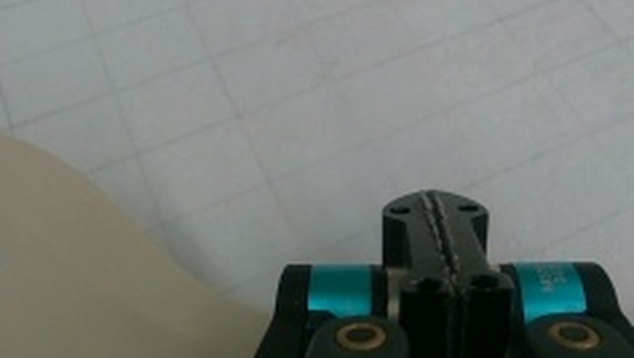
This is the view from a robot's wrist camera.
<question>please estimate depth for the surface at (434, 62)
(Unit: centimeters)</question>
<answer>about 14.2 cm</answer>
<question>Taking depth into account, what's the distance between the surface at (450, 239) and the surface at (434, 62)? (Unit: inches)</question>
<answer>about 2.8 in</answer>
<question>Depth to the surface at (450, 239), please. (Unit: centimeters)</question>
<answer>about 8.3 cm</answer>
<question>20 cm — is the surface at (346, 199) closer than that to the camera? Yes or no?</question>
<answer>yes</answer>
